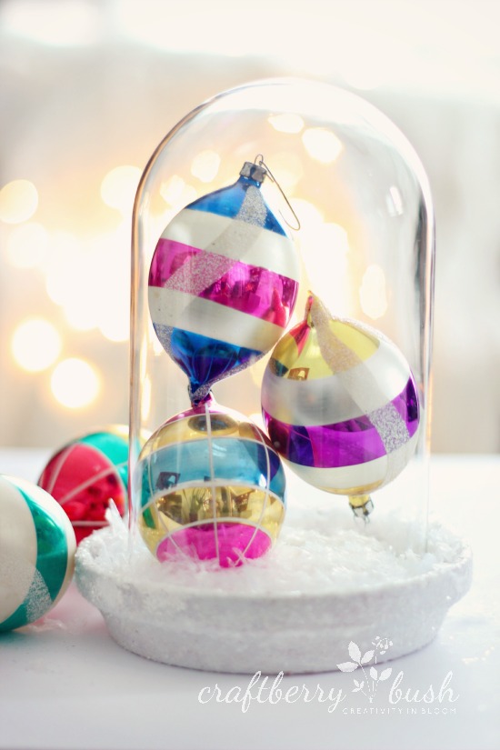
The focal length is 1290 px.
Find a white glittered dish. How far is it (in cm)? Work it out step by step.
Position in the image: (280, 594)
Edges: (95, 605), (468, 583)
Span in the image = √((468 − 95)² + (605 − 583)²) = 374 px
Physical span ≈ 14.6 cm
Depth = focal length × physical span / span in the image = 1290 × 14.6 / 374 = 50.4 cm
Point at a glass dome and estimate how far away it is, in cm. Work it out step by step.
Position in the image: (279, 316)
Edges: (250, 556), (301, 84)
Span in the image = √((301 − 250)² + (556 − 84)²) = 475 px
Physical span ≈ 20.3 cm
Depth = focal length × physical span / span in the image = 1290 × 20.3 / 475 = 55.1 cm
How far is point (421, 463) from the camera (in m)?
0.594
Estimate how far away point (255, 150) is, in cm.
58.4
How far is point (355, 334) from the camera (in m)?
0.541
